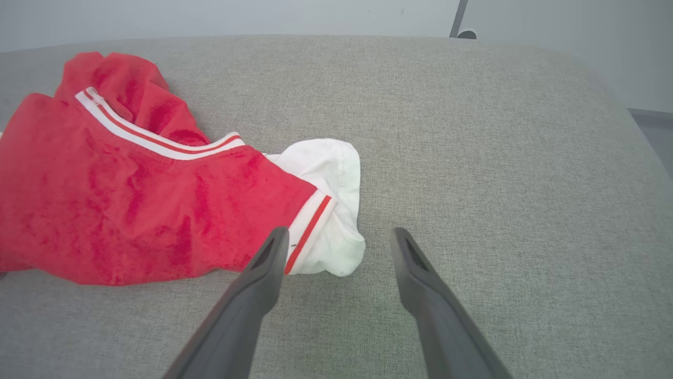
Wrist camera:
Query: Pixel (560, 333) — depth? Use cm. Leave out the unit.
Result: 16.3
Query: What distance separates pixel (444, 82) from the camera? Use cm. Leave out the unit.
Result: 28.5
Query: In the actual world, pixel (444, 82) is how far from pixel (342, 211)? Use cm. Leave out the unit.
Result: 21.0
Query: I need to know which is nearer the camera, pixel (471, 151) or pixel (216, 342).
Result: pixel (216, 342)
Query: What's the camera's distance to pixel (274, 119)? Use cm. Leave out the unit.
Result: 25.3
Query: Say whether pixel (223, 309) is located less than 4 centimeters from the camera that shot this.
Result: no
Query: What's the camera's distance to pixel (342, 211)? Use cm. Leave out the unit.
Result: 16.9
